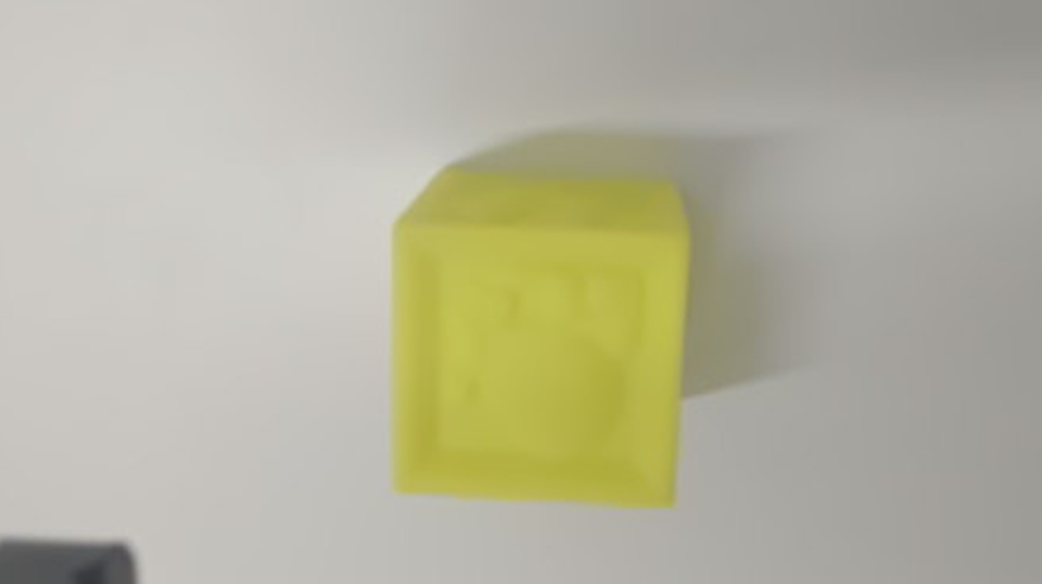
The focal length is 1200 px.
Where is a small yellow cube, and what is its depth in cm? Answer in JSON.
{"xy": [542, 286], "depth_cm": 22.4}
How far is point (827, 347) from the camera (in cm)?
27.6
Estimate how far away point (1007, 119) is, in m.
0.262
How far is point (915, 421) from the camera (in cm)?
28.0
